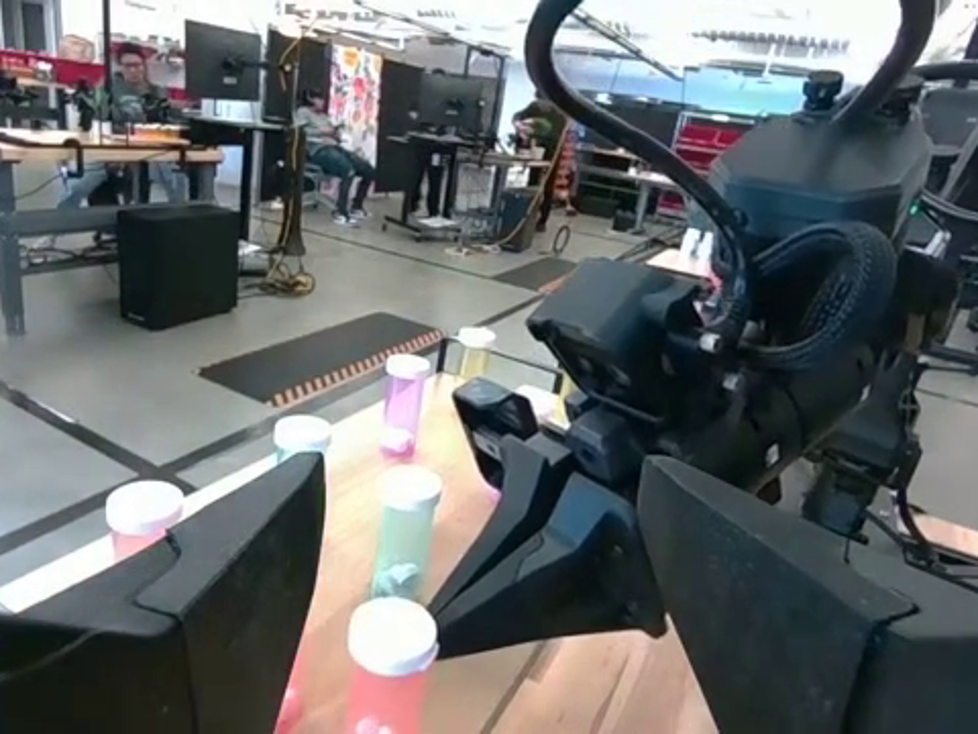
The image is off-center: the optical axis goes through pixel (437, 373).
what's the x/y/z offset of the bottle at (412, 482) from the fingertips in centimetres? camera axes: x right, y down, z forward
Answer: [-2.0, 2.8, 17.5]
